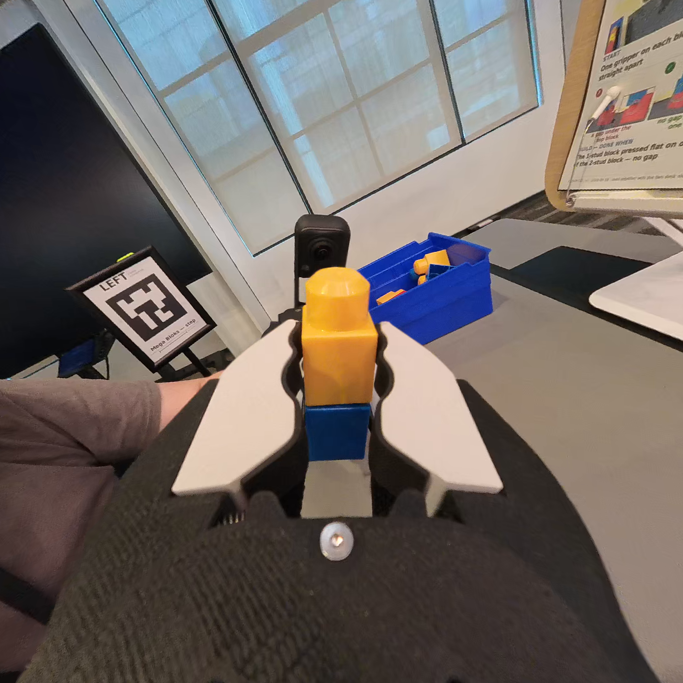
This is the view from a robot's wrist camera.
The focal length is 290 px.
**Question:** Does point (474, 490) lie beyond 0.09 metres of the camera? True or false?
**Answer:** false

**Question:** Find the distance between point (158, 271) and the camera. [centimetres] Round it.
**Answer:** around 88 centimetres

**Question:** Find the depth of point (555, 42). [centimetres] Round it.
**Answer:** around 234 centimetres

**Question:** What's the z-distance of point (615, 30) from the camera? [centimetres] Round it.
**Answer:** around 26 centimetres

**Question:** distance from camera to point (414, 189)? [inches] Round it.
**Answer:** around 107 inches

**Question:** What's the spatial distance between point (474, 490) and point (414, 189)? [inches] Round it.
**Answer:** around 123 inches

